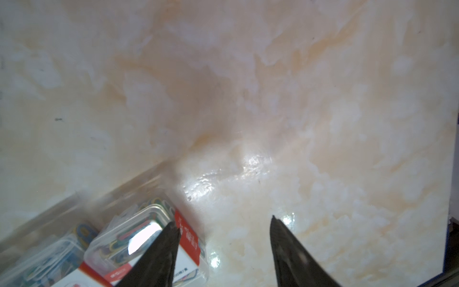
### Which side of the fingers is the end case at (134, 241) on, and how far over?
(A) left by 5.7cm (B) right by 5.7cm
A

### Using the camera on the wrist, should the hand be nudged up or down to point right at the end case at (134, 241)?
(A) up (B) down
B

